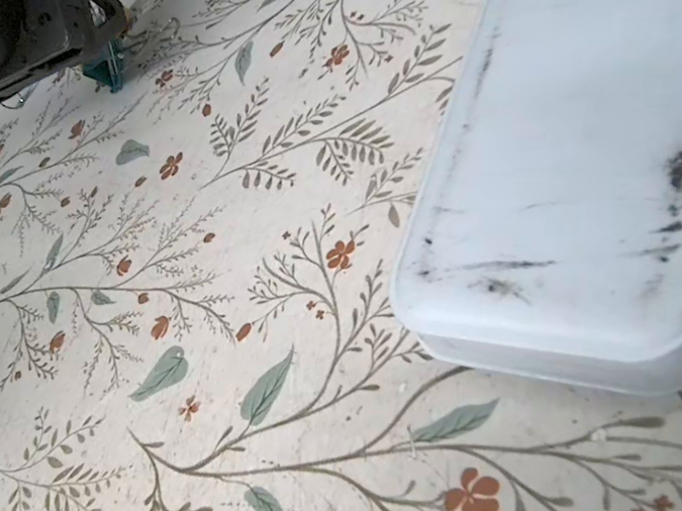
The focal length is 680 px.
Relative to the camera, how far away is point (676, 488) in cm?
18.3

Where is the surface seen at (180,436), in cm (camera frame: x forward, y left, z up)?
(27.4, 6.8, -7.0)

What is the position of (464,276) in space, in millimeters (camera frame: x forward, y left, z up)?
(207, -35, -6)

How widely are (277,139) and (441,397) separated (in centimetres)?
16.1

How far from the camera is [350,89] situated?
0.328 metres

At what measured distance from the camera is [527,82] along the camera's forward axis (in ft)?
0.761

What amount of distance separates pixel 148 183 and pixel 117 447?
150mm

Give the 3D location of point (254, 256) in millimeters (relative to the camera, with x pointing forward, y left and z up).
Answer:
(305, 41, -1)

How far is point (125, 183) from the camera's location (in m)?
0.392

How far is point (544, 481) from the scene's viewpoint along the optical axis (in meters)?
0.198

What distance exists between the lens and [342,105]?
0.325 m

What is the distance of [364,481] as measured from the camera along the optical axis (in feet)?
0.736

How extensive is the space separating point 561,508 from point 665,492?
0.026m

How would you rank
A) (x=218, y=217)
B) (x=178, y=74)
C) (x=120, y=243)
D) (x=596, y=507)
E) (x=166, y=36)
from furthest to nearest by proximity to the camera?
1. (x=166, y=36)
2. (x=178, y=74)
3. (x=120, y=243)
4. (x=218, y=217)
5. (x=596, y=507)

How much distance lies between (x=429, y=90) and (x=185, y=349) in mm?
150

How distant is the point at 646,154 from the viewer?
7.79 inches

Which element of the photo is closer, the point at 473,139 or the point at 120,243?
the point at 473,139

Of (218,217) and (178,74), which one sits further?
(178,74)

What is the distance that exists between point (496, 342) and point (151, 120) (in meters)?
0.288

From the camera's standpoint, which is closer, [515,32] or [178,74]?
[515,32]

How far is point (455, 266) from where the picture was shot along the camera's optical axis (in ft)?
0.692

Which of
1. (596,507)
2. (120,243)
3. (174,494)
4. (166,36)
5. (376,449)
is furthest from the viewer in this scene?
(166,36)
